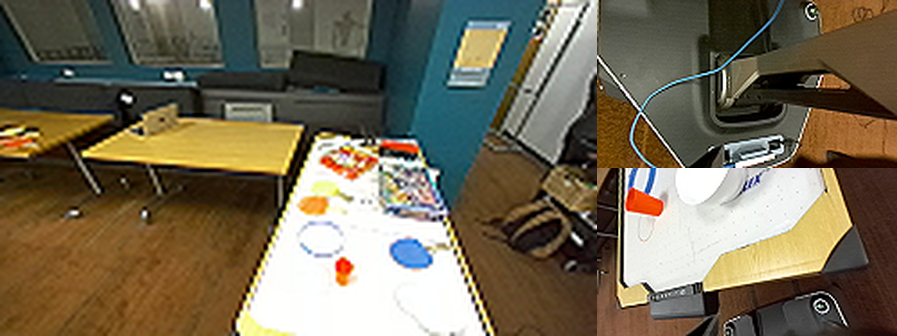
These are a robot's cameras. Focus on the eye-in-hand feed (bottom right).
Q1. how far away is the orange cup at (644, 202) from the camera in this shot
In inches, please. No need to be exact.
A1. around 18 inches

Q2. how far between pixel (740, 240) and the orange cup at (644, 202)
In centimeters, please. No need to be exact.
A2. around 35 centimeters

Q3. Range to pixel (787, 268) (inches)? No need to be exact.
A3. around 9 inches

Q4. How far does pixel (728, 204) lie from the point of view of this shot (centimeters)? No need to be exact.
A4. around 33 centimeters

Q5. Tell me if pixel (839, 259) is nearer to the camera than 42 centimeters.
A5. yes

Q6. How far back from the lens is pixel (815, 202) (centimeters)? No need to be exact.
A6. around 21 centimeters

